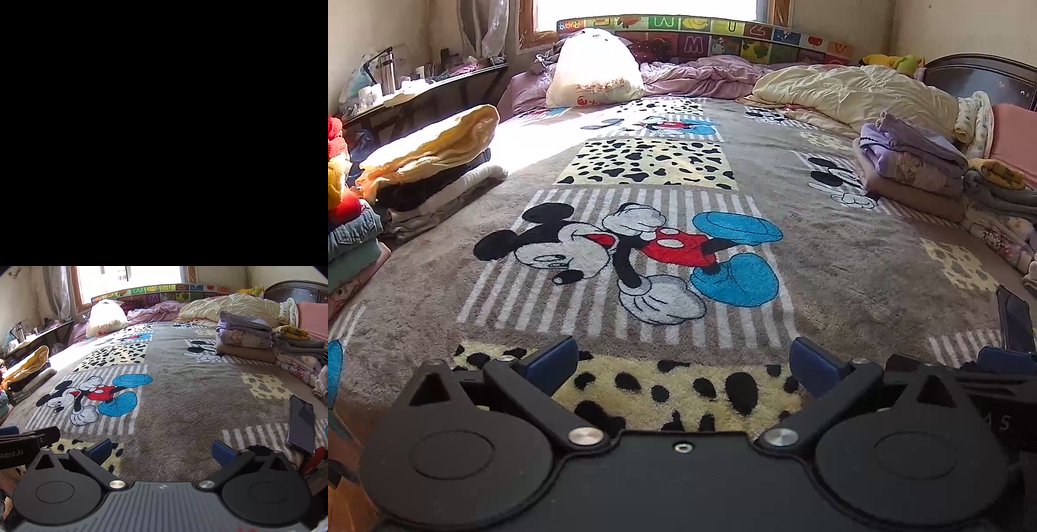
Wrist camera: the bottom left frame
The distance between the lens and the cartoon-mouse blanket at pixel x=184, y=399 is 33.2 centimeters.
The distance between the lens and pixel x=42, y=342 is 162.5 centimeters.
The distance between the lens and pixel x=254, y=394 is 32.1 centimeters.
The distance between the lens and pixel x=137, y=342 is 72.8 centimeters.
The distance between the lens and pixel x=270, y=480 is 4.8 centimeters.
The distance between the lens and pixel x=124, y=281 is 140.4 centimeters.
The z-distance from the camera to pixel x=234, y=349 is 49.2 centimeters.
